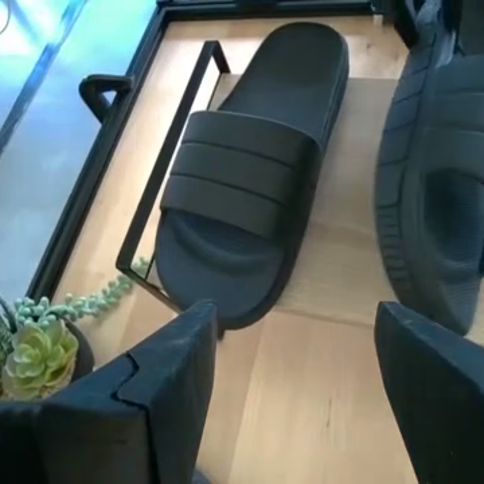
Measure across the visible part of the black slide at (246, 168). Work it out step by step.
True size ≈ 8.5 cm
Edge pixels: (180, 146), (313, 190)
Size in pixels = √((313 − 180)² + (190 − 146)²) = 140 px
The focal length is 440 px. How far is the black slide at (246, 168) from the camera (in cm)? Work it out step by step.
Depth = focal length × true size ÷ size in pixels = 440 × 8.5 ÷ 140 = 26.7 cm
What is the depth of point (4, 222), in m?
1.747
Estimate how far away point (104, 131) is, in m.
0.564
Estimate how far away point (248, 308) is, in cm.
25.0
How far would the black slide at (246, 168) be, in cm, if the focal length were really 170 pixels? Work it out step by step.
Depth = focal length × true size ÷ size in pixels = 170 × 8.5 ÷ 140 = 10.3 cm
